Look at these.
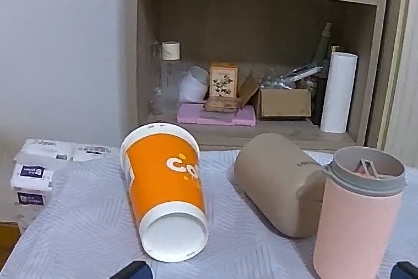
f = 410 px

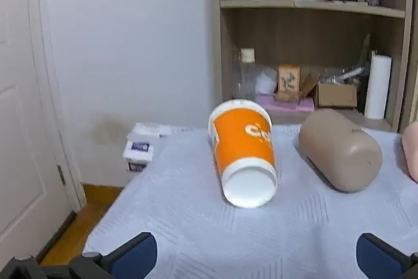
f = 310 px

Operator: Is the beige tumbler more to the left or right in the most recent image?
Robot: right
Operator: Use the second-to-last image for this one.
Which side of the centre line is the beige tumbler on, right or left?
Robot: right
